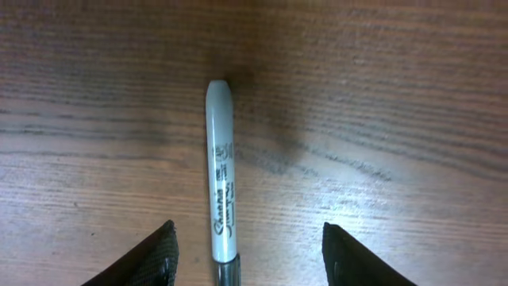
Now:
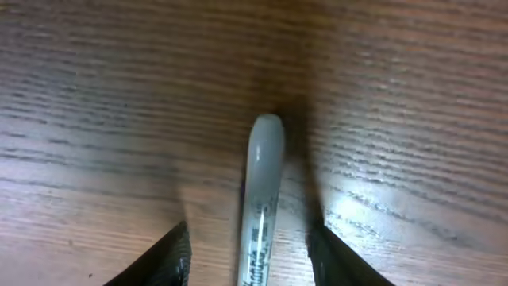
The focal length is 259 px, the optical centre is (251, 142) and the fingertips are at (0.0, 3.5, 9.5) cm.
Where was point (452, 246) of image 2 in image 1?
[378, 181]
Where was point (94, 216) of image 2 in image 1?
[94, 178]
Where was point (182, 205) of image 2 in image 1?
[163, 162]
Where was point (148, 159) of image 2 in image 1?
[134, 125]
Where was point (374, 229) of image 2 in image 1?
[315, 171]
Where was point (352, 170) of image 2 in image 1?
[289, 122]
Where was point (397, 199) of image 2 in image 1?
[327, 143]
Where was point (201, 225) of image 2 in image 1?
[180, 178]
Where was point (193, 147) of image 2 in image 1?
[167, 112]
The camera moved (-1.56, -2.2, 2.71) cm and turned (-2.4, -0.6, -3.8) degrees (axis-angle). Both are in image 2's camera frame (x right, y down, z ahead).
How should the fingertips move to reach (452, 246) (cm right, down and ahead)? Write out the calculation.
Same point in image 1: (378, 181)
Lens distortion: small
With the camera's turn undone = (378, 181) rotated by (2.4, 0.6, 3.8) degrees = (378, 179)
Disparity in x = 378 - 452 = -74 px
Pixels from centre = 378 - 251 = 127 px
Depth = (focal length * move right - pixels from centre * move ahead) / disparity = (259 * (-1.56) - 127 * 2.71) / (-74) = (-404.04 - 344.17) / (-74) = -748.21 / (-74) = 10.1 cm
Right of the camera ≈ 8.0 cm
Down from the camera ≈ 4.1 cm
From the fingertips = (right, down, depth) - fingertips = (8.0, 4.1, 10.1) - (0.0, 3.5, 9.5) = (8.0, 0.6, 0.6) cm
Between the fingers? no
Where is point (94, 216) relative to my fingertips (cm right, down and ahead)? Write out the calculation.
Same point in image 1: (94, 178)
Lens distortion: small
With the camera's turn undone = (94, 178) rotated by (2.4, 0.6, 3.8) degrees = (97, 157)
Disparity in y = 157 - 216 = -59 px
Pixels from centre = 157 - 142 = 15 px
Depth = (focal length * move down - pixels from centre * move ahead) / disparity = (259 * (-2.2) - 15 * 2.71) / (-59) = (-569.8 - 40.65) / (-59) = -610.45 / (-59) = 10.3 cm
Right of the camera = (x - centre x) * depth / focal length = (94 - 251) * 10.3 / 259 = -6.2 cm
Down from the camera = (y - centre y) * depth / focal length = (216 - 142) * 10.3 / 259 = 2.9 cm
From the fingertips = (right, down, depth) - fingertips = (-6.2, 2.9, 10.3) - (0.0, 3.5, 9.5) = (-6.2, -0.6, 0.8) cm
Between the fingers? no
